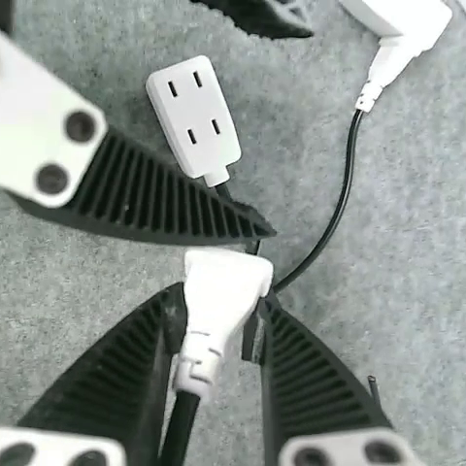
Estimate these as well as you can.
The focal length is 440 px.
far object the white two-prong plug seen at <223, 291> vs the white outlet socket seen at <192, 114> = white outlet socket
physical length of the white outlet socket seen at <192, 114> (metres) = 0.057
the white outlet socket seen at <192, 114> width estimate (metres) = 0.031
